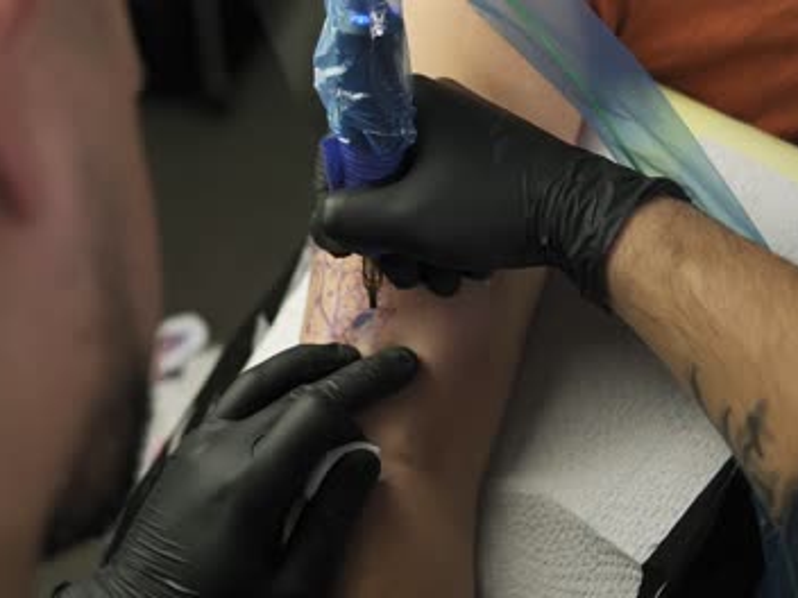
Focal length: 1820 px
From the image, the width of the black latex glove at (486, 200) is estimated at 8 centimetres.
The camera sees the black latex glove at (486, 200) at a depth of 86 centimetres.
